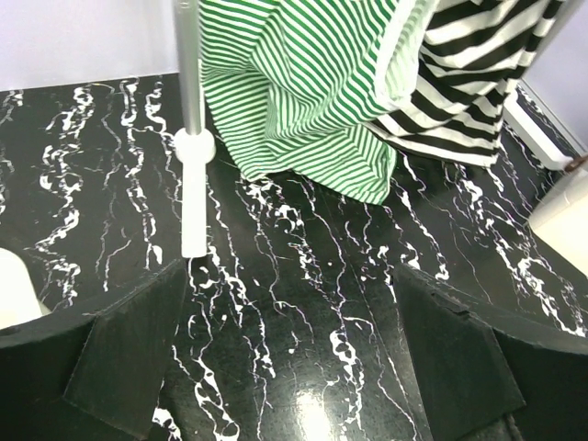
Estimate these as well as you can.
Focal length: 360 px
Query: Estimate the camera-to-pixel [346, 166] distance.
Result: Around 53.8 centimeters.
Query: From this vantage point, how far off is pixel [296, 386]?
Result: I'd estimate 40.6 centimeters.
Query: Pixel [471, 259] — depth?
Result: That's 51.8 centimeters.
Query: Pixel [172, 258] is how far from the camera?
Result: Pixel [172, 258] sits about 46.1 centimeters away.
